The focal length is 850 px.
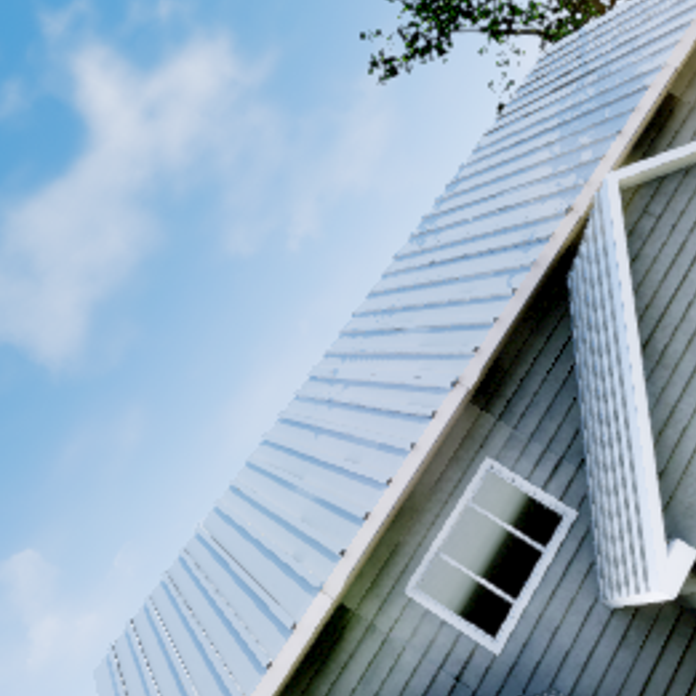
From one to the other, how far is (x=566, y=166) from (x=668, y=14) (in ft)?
12.0

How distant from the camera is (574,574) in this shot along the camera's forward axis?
1074 cm

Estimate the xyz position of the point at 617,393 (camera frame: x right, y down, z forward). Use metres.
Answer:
(2.94, 0.48, 8.87)

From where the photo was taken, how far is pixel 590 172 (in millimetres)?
11853

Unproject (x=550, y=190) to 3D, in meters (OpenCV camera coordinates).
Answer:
(3.15, -2.43, 12.57)

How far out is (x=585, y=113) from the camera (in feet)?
44.8

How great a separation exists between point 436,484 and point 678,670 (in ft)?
12.4

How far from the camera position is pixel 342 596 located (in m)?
11.0

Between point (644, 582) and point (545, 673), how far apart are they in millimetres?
3067

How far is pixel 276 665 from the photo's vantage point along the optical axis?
10.3m

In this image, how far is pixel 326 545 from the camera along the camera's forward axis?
11.1 meters

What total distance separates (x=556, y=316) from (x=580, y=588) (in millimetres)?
3666

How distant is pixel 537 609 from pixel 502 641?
572 millimetres

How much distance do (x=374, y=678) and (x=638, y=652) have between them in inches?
128

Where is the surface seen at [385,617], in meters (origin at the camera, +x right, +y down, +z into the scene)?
(0.57, 3.29, 10.89)

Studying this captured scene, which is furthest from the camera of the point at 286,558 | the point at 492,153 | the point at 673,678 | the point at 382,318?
the point at 492,153

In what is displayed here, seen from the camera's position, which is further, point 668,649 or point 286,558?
point 286,558

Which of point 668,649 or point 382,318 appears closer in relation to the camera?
point 668,649

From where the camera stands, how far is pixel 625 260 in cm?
848

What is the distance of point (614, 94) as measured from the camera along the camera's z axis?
13142 mm

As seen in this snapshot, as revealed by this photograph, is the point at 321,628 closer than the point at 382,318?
Yes

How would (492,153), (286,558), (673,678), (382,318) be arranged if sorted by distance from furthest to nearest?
1. (492,153)
2. (382,318)
3. (286,558)
4. (673,678)

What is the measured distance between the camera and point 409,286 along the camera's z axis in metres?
15.6
